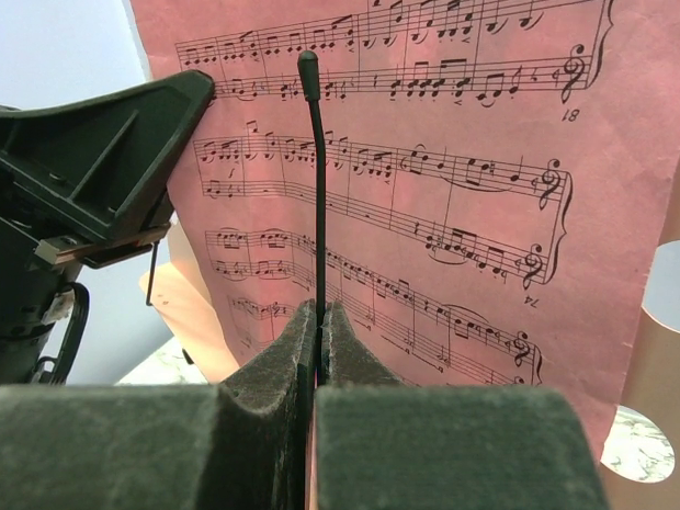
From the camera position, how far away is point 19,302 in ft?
0.66

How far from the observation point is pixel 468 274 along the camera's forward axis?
14.0cm

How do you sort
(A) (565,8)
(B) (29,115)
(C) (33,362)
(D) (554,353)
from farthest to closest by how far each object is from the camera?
1. (C) (33,362)
2. (B) (29,115)
3. (D) (554,353)
4. (A) (565,8)

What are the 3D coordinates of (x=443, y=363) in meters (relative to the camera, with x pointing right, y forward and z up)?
(0.039, 0.160, -0.041)

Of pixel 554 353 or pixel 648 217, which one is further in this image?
pixel 554 353

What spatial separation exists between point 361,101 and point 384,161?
0.02 metres

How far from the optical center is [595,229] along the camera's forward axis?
4.39 inches

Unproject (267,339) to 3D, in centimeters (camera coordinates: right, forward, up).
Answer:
(-3.9, 22.9, -4.5)

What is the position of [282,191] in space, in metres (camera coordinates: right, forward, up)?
(-0.026, 0.193, 0.029)

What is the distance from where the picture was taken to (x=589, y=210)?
4.38 inches

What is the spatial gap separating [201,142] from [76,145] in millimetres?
55

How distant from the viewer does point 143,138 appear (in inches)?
7.46

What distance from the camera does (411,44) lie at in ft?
0.43

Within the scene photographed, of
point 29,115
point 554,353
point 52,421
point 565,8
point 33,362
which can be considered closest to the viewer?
point 52,421

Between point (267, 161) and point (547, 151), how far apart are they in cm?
11.6

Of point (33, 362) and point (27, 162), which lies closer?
point (27, 162)

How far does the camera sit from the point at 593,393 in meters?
0.12

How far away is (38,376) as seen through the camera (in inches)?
9.60

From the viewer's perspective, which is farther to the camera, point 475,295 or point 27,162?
point 27,162

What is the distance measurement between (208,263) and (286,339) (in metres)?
0.13

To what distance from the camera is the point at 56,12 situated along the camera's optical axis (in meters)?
0.70

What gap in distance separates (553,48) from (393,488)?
0.376ft

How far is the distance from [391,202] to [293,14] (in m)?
0.08
